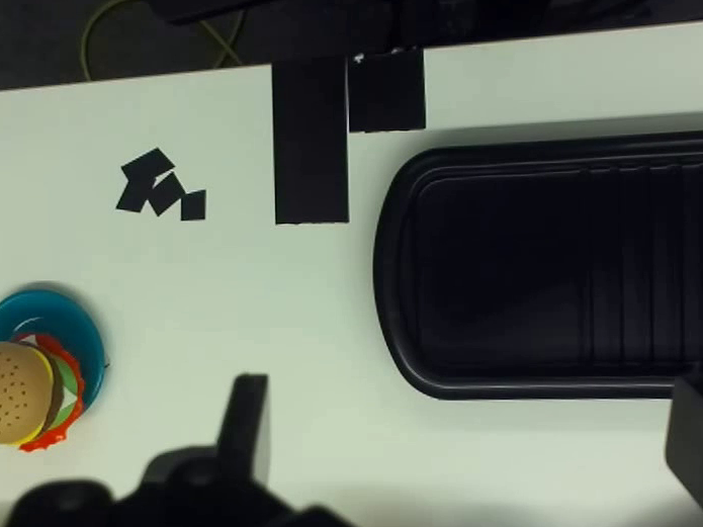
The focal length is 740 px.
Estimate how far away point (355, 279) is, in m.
0.482
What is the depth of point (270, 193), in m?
0.488
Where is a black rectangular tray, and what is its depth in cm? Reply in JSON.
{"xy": [501, 274], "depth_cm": 46.2}
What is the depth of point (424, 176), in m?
0.446
